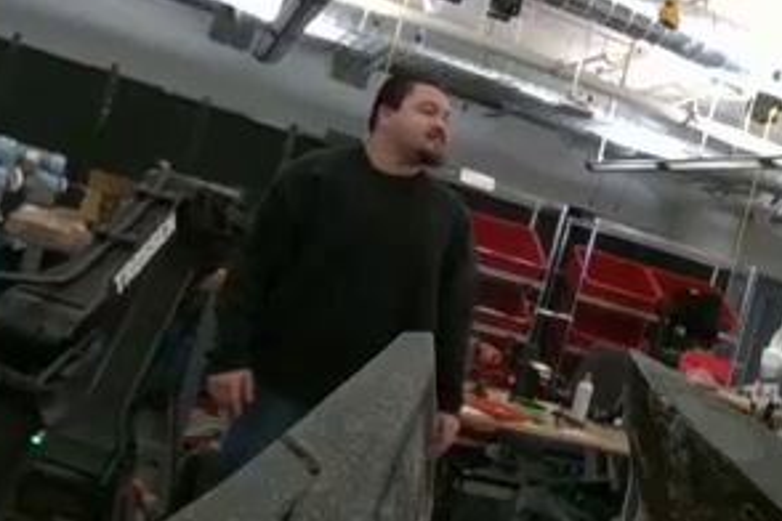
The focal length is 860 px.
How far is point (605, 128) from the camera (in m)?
4.896
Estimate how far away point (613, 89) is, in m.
4.771
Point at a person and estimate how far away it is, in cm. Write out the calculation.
Pixel: (355, 269)
Edges: (224, 282), (470, 257)
Size in the image = sqrt((470 - 224)**2 + (282 - 257)**2) = 247 px
True size ~ 51.9 cm
Depth = focal length * true size / size in the image = 860 * 51.9 / 247 = 180.7 cm
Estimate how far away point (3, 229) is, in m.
2.464
